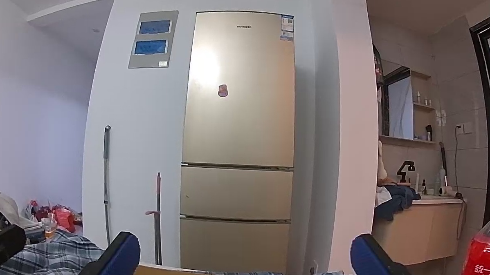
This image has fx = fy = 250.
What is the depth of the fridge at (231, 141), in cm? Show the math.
Actual span ≈ 51.9 cm
Edges: (183, 140), (293, 143)
Span in pixels = √((293 − 183)² + (143 − 140)²) = 110 px
Depth = focal length × actual span / span in pixels = 250 × 51.9 / 110 = 118.0 cm
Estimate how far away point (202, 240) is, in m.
1.150
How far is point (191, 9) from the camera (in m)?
1.697
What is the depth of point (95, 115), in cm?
167.3
